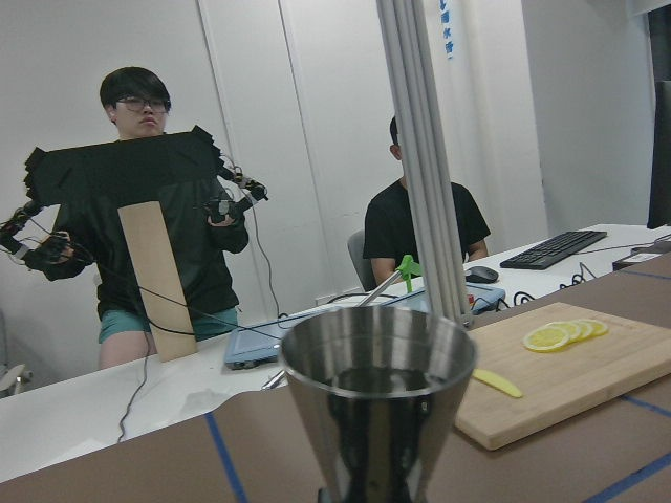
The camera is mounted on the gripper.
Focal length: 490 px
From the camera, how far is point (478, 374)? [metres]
0.582 metres

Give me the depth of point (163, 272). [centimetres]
120.0 centimetres

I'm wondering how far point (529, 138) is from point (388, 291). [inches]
60.8 inches

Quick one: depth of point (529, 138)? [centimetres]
250.7 centimetres

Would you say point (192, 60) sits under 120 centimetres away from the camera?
No

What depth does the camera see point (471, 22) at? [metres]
2.634 metres

